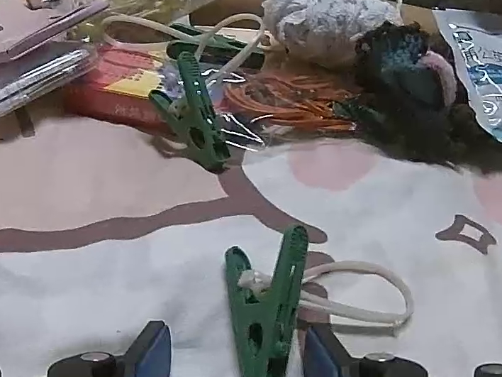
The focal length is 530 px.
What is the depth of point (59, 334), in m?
0.163
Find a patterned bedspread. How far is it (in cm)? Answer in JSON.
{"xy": [40, 245], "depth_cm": 18.8}
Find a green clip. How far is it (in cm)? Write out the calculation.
Position in the image: (260, 321)
Edge pixels: (230, 307), (297, 307)
Size in pixels = 297 - 230 = 67 px
True size ~ 2.2 cm
Distance = focal length * true size / size in pixels = 530 * 2.2 / 67 = 17.4 cm
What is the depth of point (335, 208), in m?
0.222
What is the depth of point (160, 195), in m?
0.217
